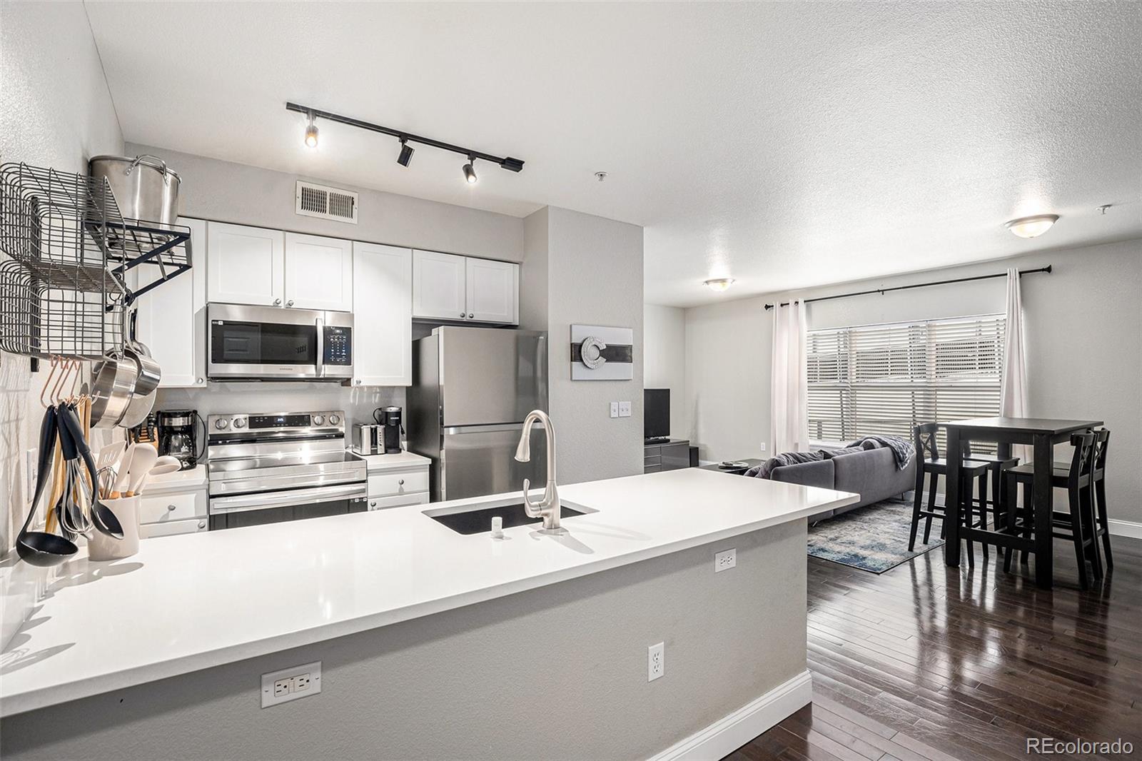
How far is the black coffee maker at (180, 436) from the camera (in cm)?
319.7
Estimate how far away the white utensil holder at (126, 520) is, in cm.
140.3
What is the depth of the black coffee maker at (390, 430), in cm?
382.2
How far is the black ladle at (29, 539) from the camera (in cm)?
109.7
